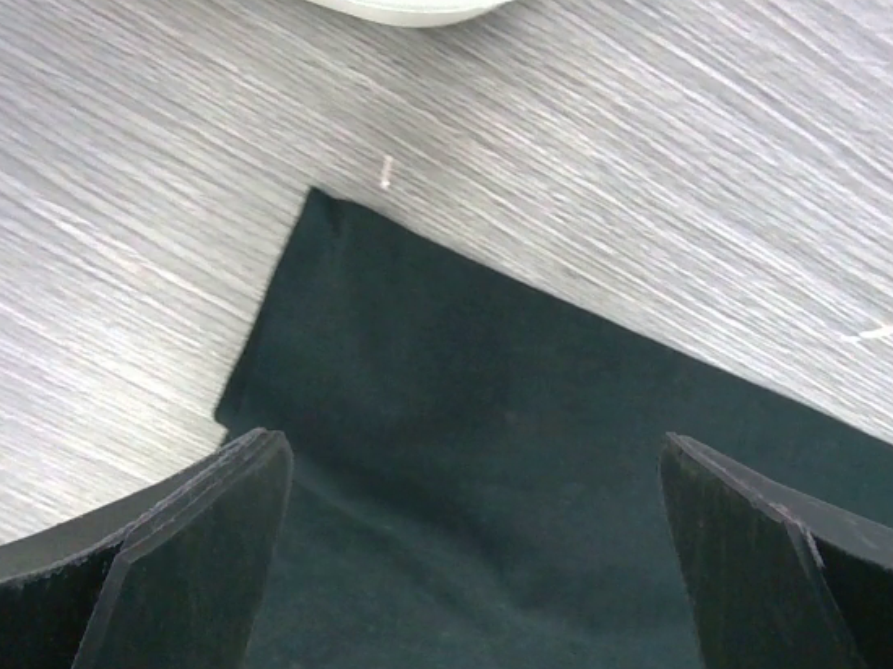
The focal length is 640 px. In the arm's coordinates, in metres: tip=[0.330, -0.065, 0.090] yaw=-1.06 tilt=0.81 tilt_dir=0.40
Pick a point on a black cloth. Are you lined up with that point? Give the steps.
Black cloth: at (476, 599)
Where the gripper would land if lowered straight down: (449, 413)
Error right in the image ≈ 0.010 m
Error up in the image ≈ -0.070 m
Image right, in the arm's axes = (cos(yaw), sin(yaw)) = (cos(-1.06), sin(-1.06)) = (0.489, -0.872)
Image up, in the arm's axes = (-sin(yaw), cos(yaw)) = (0.872, 0.489)
Move = error right × image right + error up × image up = 0.010 × (0.489, -0.872) + (-0.070) × (0.872, 0.489) = (-0.056, -0.043) m
Goal = tip + move = (0.330, -0.065) + (-0.056, -0.043) = (0.274, -0.108) m
Distance to move = √((-0.056)² + (-0.043)²) = 0.071 m
Lined up (within 0.02 m)? 0.071 ≥ 0.02, so no
